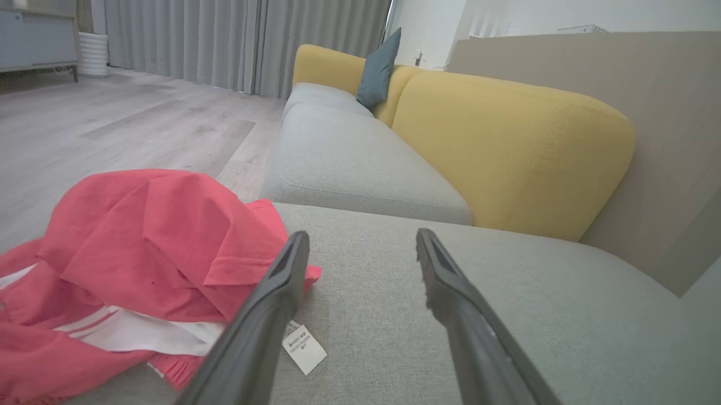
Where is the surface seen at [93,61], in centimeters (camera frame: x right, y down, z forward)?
(-238.2, -137.5, 230.3)

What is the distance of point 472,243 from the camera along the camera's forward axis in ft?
1.56

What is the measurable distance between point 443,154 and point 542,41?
60.2 centimetres

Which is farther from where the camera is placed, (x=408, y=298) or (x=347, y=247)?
(x=347, y=247)

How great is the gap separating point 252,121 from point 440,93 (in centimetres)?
166.8

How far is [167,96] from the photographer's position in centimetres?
233.3

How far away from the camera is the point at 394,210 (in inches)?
26.73

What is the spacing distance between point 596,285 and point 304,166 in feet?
2.06

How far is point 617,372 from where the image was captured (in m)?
0.29

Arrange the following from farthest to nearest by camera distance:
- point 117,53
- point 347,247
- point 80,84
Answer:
point 117,53
point 80,84
point 347,247

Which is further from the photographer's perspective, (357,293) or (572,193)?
(572,193)

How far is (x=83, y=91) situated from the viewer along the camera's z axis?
1911 millimetres

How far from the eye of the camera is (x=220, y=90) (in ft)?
10.12

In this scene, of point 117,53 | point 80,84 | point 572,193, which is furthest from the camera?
point 117,53

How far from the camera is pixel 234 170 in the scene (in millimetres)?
1377

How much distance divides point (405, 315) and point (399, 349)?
1.63 inches

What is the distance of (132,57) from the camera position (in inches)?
115.49

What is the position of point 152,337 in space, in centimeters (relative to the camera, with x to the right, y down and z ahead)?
(-14.6, 8.6, 18.8)

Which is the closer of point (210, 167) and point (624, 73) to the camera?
point (624, 73)

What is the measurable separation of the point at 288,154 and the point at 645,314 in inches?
31.19

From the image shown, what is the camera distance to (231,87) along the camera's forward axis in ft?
10.67

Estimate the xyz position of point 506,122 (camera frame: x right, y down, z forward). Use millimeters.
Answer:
(397, -253, 747)

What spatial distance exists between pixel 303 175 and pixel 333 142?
0.26m
